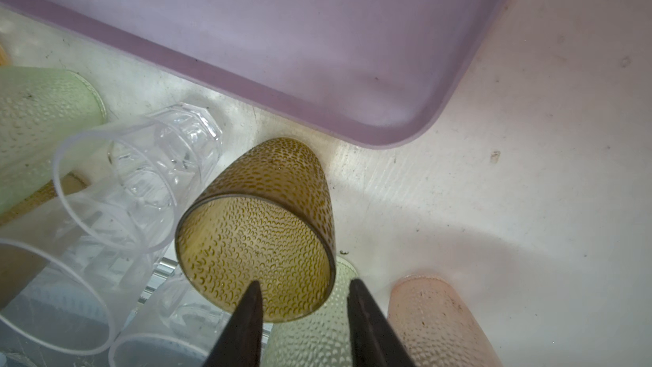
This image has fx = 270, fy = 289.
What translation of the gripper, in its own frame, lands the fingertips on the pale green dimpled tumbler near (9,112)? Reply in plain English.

Measured from the fingertips in the gripper's frame, the pale green dimpled tumbler near (9,112) lies 148 millimeters left, 42 millimeters up and 61 millimeters forward.

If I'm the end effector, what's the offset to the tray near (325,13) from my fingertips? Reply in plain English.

The move that takes the tool tip to the tray, in its own frame, is 10 millimeters right, 83 millimeters up and 94 millimeters forward.

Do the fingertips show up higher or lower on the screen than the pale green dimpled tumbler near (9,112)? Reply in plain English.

The fingertips are lower in the picture.

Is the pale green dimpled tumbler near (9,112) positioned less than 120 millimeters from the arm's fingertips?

No

